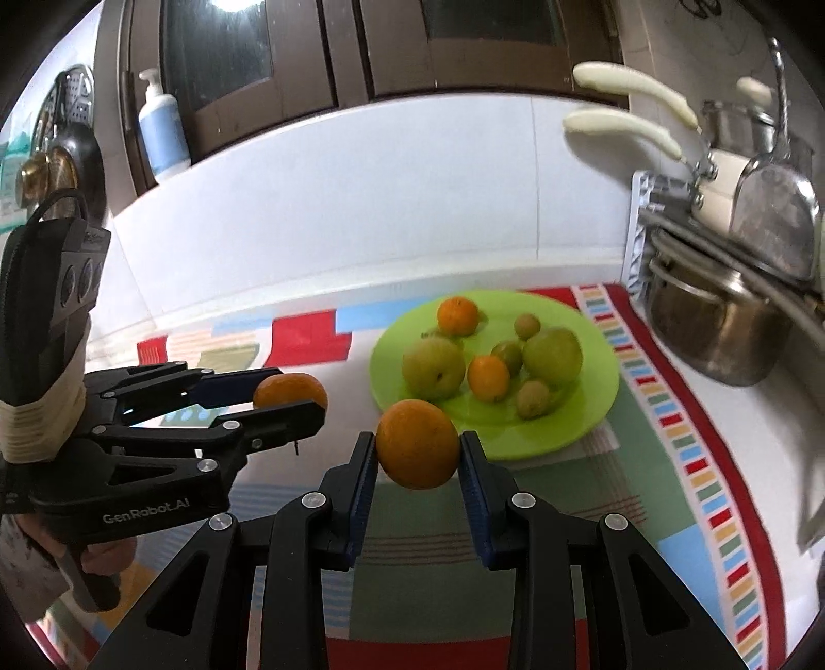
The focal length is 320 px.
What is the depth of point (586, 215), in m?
0.324
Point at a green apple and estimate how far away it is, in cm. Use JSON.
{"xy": [433, 368], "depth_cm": 23.3}
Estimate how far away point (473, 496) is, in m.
0.087
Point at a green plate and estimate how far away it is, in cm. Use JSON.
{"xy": [508, 438], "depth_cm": 20.6}
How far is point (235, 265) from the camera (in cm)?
35.3
